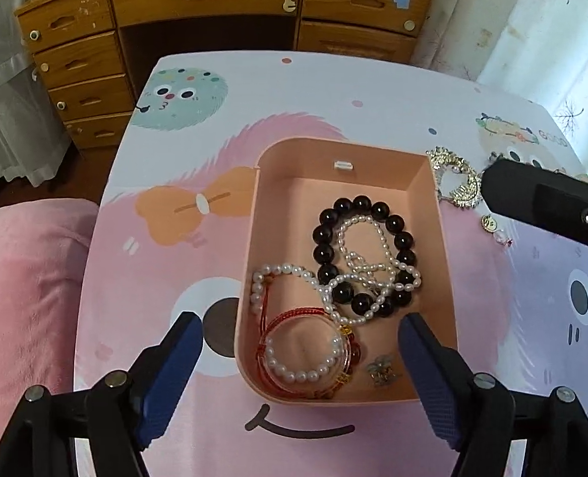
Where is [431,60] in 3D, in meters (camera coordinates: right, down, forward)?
(0.364, -0.472, 0.668)

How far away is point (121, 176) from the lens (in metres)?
0.246

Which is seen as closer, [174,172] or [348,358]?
[348,358]

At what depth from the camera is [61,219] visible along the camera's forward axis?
1.278ft

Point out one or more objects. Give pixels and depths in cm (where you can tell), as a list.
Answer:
- pink tray [442, 259]: 19.0 cm
- red bracelet [299, 348]
- black bead bracelet [363, 256]

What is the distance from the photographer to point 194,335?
4.15 inches

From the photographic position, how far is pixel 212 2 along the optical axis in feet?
1.907

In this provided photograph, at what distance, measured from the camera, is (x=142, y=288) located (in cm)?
20.4

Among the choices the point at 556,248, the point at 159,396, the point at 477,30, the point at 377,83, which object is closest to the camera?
the point at 159,396

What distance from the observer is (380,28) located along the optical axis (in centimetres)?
66.9

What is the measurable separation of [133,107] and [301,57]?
74.7 centimetres

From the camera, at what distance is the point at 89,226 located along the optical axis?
1.412 ft

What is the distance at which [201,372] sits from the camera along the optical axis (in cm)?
18.2

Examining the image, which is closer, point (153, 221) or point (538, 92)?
point (153, 221)

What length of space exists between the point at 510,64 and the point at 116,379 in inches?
26.37

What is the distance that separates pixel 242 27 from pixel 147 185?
65.4 cm

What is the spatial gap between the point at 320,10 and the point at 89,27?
2.062ft

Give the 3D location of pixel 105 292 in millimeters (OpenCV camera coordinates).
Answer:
(-141, 41, 198)
